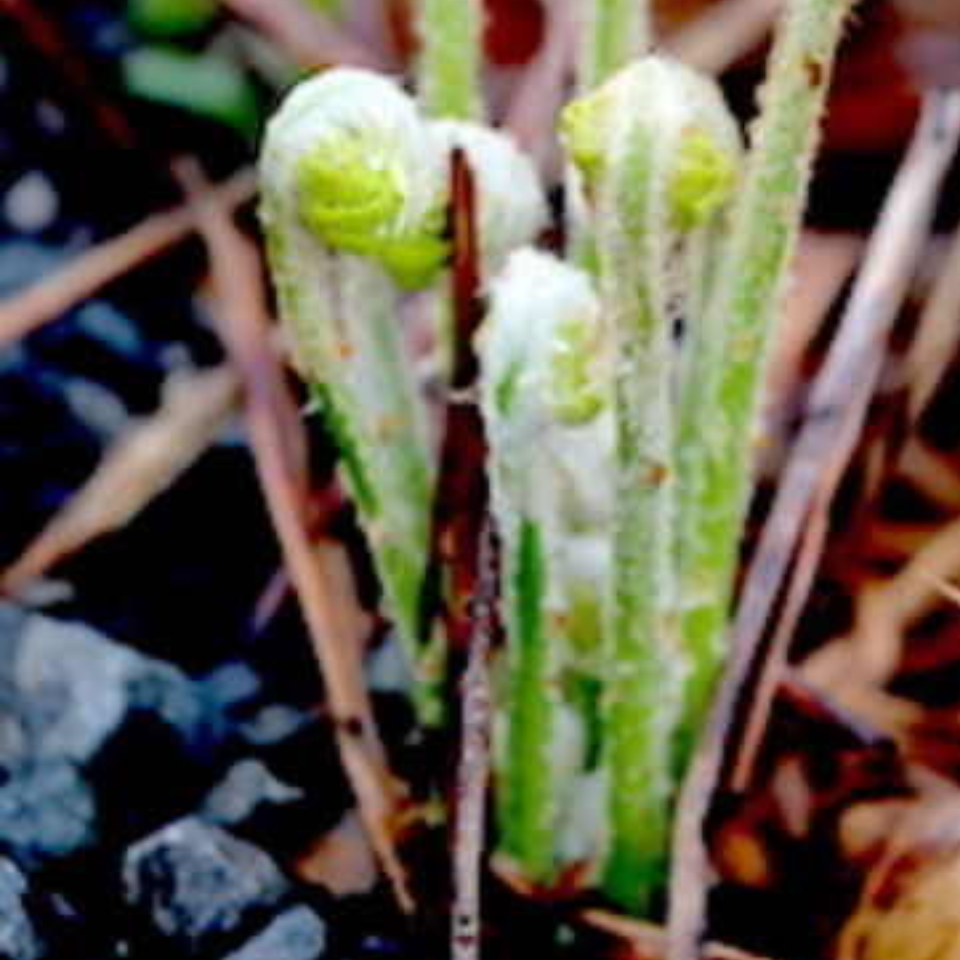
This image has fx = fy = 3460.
- true length of the dead stick at (299, 530): 85 millimetres
- estimated 3D distance, the dead stick at (299, 530) to the small stone at (200, 881): 55 millimetres
- grip width for the small stone at (200, 881): 15 millimetres
